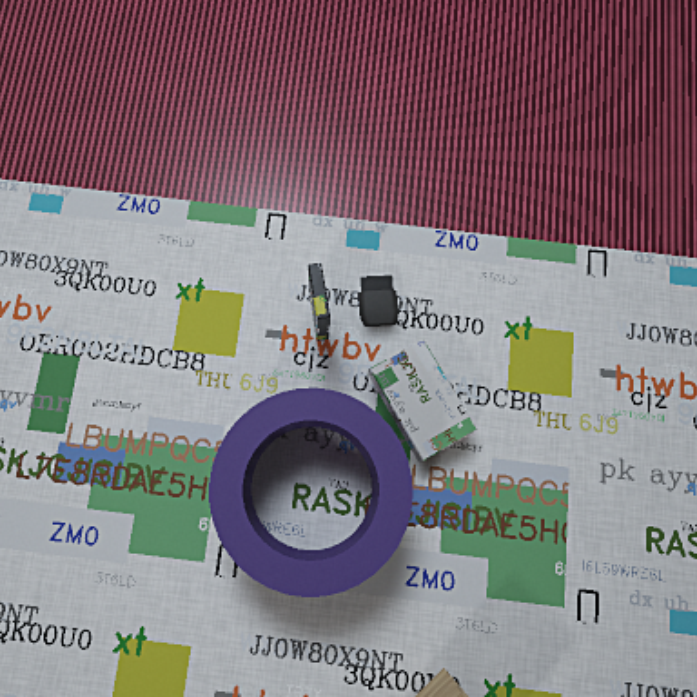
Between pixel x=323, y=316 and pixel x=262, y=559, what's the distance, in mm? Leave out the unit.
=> 138
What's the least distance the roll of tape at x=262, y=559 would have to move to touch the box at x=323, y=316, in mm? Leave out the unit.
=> 38
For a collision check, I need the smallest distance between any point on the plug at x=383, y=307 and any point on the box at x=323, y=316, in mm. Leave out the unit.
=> 23
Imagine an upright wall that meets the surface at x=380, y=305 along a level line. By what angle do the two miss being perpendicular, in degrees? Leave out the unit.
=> 0
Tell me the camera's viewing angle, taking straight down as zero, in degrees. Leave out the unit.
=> 12
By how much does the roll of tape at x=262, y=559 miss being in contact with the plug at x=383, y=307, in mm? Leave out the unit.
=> 53
